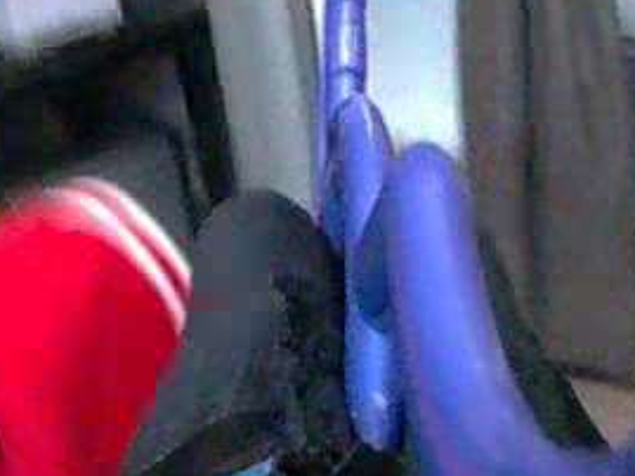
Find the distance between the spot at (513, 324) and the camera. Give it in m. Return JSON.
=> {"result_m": 0.070}
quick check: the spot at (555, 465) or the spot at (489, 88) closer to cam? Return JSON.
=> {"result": "spot at (555, 465)"}
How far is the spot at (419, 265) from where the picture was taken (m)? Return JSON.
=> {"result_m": 0.069}
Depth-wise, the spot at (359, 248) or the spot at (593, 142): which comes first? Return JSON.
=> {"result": "spot at (359, 248)"}
